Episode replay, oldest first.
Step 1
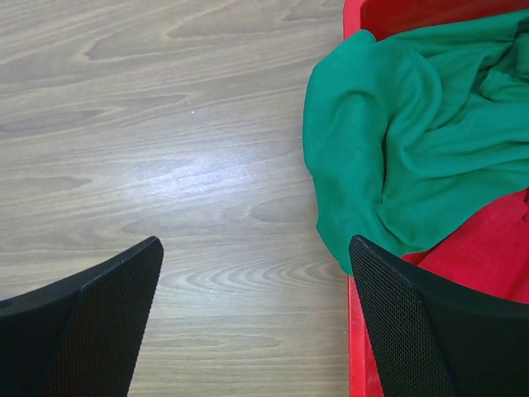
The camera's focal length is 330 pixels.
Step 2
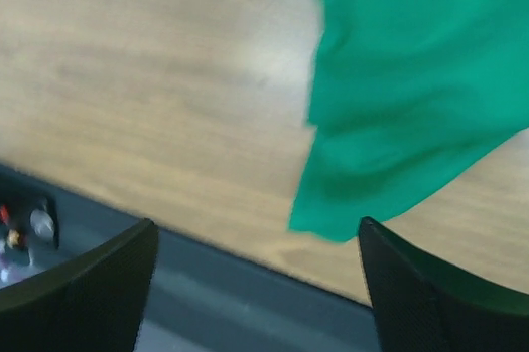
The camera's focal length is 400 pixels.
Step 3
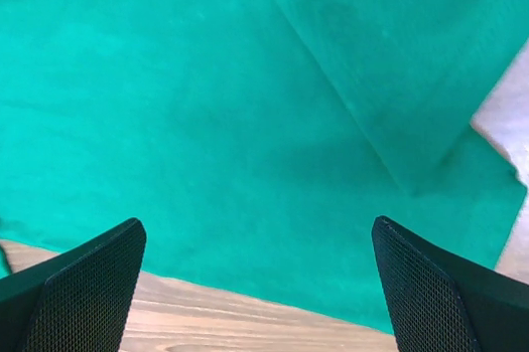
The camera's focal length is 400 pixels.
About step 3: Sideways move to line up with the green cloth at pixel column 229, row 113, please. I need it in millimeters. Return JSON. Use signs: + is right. {"right_mm": -16}
